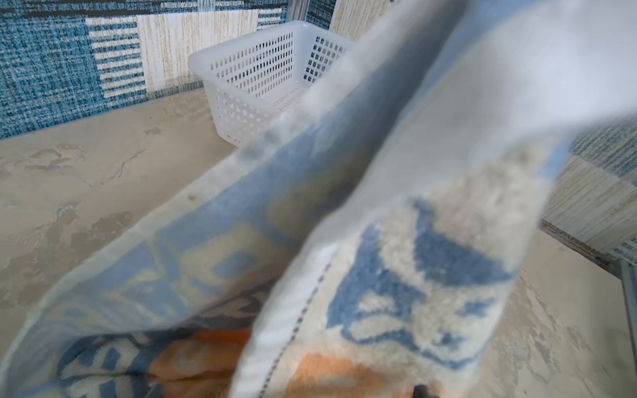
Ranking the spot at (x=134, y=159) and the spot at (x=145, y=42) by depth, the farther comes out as the spot at (x=145, y=42).
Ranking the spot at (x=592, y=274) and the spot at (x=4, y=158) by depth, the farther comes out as the spot at (x=592, y=274).
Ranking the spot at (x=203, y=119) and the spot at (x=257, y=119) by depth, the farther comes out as the spot at (x=203, y=119).
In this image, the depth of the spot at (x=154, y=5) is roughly 41.7 cm.
